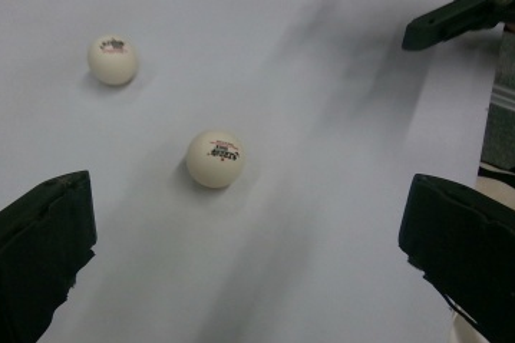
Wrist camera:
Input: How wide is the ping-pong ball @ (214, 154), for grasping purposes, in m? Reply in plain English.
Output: The real-world width of the ping-pong ball @ (214, 154) is close to 0.039 m.
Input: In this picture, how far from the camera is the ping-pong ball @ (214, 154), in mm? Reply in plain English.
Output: The z-distance from the camera to the ping-pong ball @ (214, 154) is 198 mm.
